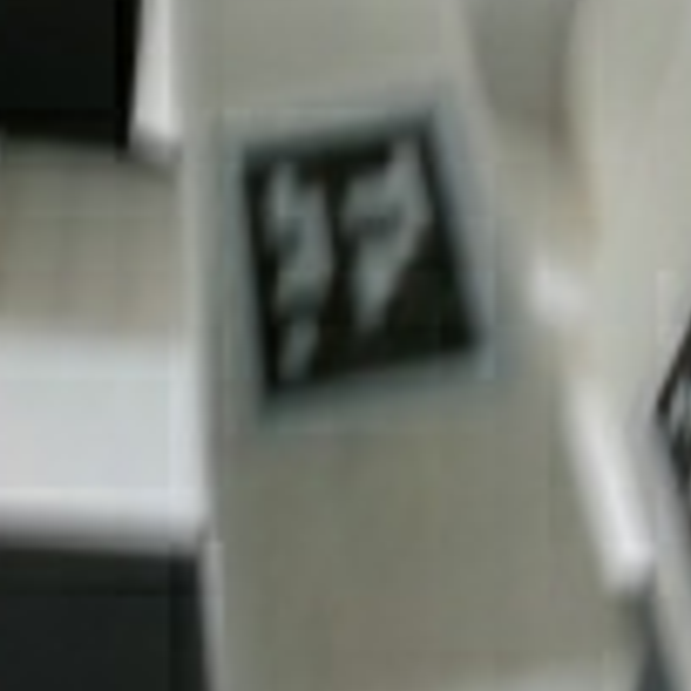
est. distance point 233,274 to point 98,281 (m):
0.073
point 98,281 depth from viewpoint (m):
0.171
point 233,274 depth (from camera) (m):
0.104
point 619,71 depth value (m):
0.177
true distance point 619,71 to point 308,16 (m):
0.074
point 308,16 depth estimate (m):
0.121
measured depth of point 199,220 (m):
0.109
